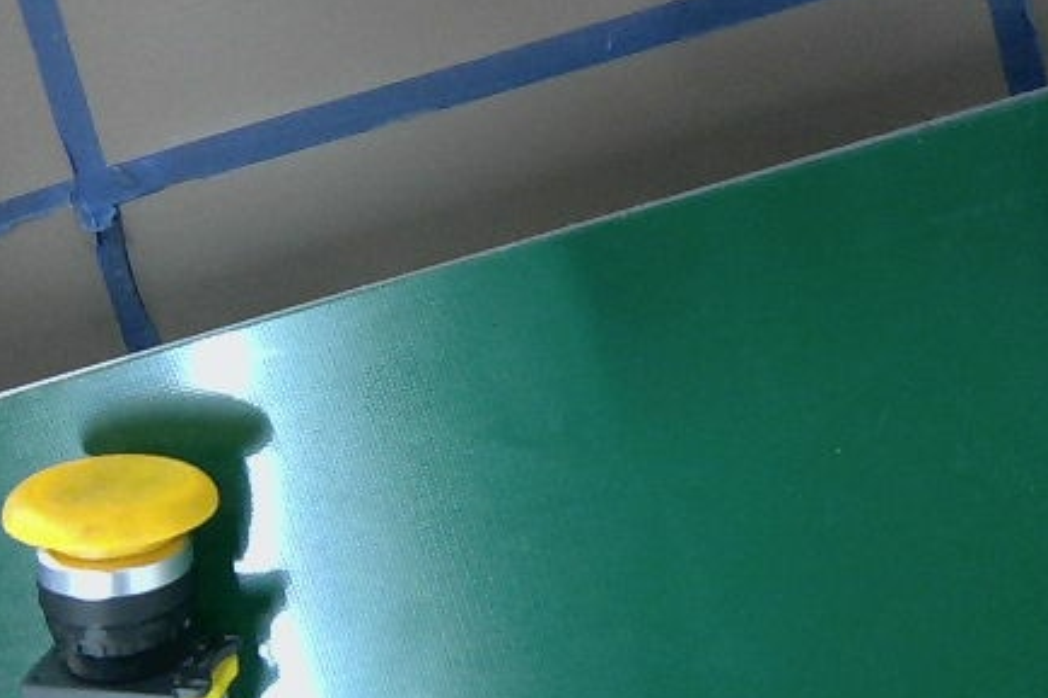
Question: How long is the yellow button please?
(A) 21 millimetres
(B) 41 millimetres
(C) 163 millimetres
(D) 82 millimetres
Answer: (B)

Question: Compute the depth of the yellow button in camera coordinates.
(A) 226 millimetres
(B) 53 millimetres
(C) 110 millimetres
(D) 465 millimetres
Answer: (A)

